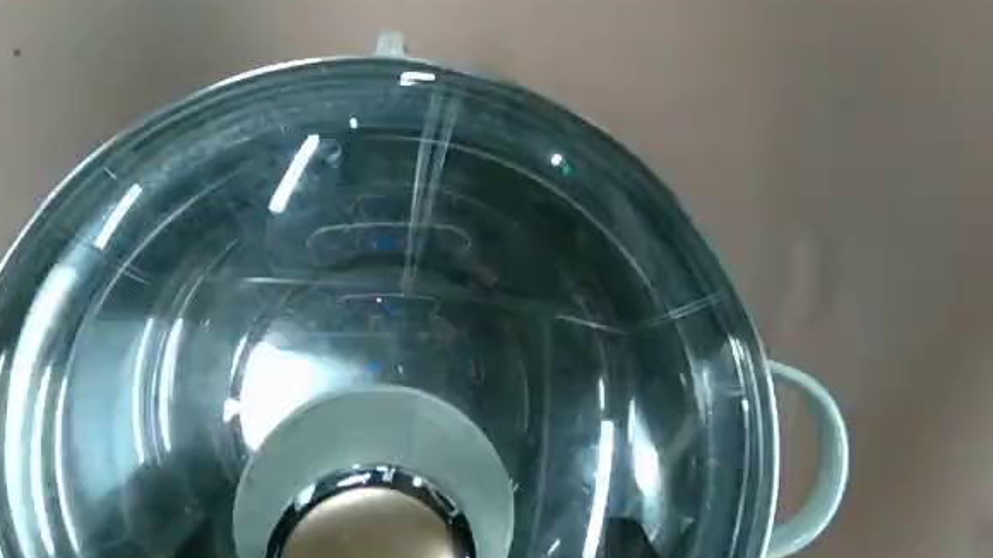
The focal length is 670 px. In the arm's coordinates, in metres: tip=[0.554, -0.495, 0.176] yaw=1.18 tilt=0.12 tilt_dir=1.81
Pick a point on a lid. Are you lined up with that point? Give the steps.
Lid: pixel (348, 300)
Spot straight below the gripper: (412, 529)
Error right in the picture ≈ -0.019 m
Error up in the picture ≈ 0.052 m
Picture right, in the arm's axes = (cos(yaw), sin(yaw)) = (cos(1.18), sin(1.18)) = (0.381, 0.925)
Picture up, in the arm's axes = (-sin(yaw), cos(yaw)) = (-0.925, 0.381)
Move = error right × picture right + error up × picture up = -0.019 × (0.381, 0.925) + 0.052 × (-0.925, 0.381) = (-0.055, 0.002) m
Target = tip + move = (0.554, -0.495) + (-0.055, 0.002) = (0.499, -0.493) m
Length of the move = √((-0.055)² + 0.002²) = 0.055 m
Lined up (within 0.02 m)? 0.055 ≥ 0.02, so no
